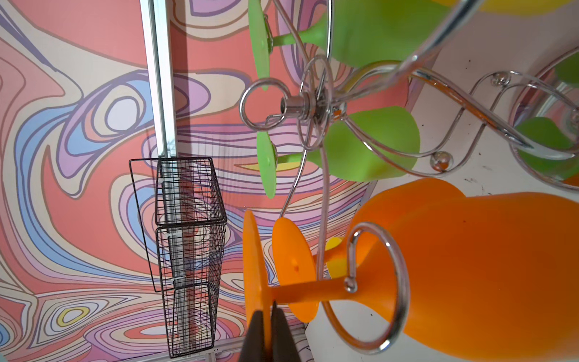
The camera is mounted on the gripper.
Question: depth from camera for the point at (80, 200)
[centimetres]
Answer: Roughly 43.0 cm.

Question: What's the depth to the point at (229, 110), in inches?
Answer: 16.7 in, roughly.

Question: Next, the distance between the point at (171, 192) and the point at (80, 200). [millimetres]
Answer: About 194 mm.

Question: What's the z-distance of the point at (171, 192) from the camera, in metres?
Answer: That's 0.420 m.

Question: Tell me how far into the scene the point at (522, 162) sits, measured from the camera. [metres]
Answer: About 0.336 m from the camera.

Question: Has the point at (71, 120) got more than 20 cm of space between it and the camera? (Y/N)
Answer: Y

